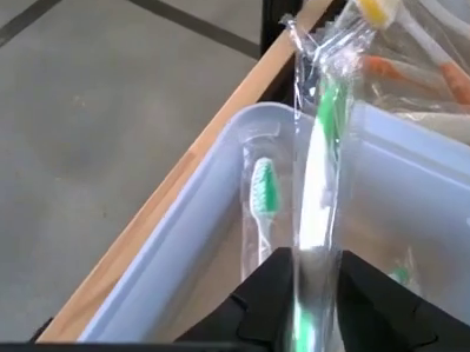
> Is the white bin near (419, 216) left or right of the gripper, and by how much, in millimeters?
right: 54
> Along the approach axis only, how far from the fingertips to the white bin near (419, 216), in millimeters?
68
